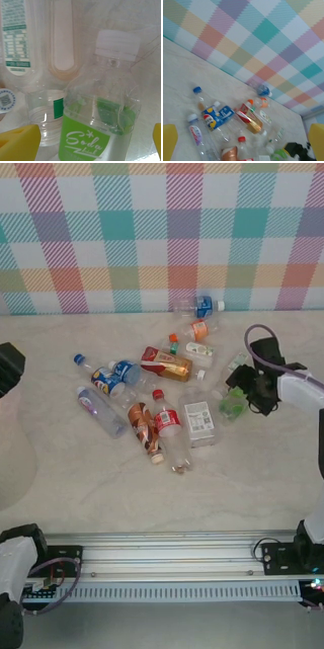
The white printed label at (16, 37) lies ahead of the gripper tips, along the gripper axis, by 3.6 cm.
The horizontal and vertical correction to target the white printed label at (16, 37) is 6.1 cm left and 5.8 cm up.
